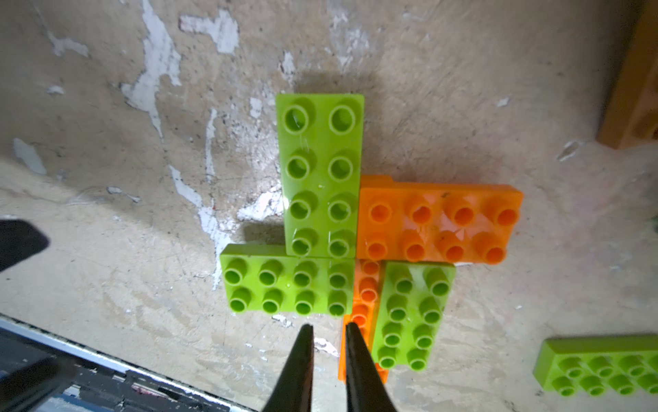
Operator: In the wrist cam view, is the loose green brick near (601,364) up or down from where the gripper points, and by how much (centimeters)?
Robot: down by 4.8 cm
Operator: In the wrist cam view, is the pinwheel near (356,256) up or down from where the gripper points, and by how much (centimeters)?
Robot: up by 2.4 cm
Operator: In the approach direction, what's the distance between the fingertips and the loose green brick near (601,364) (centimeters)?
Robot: 2.0 cm
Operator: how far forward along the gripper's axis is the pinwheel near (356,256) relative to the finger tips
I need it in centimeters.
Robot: 1.9 cm
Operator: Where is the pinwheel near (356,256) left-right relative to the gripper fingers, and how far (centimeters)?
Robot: right by 1.2 cm
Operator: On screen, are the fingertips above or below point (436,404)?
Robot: above
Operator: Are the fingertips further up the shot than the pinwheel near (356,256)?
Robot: no
